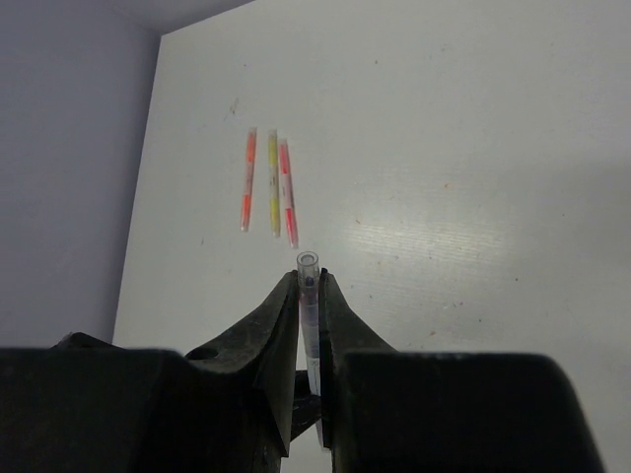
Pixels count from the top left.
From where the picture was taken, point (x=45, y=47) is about 0.626 m away.
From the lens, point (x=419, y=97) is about 0.427 m away.
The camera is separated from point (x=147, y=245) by 0.695 m.
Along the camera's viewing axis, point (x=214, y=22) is 0.660 m out.
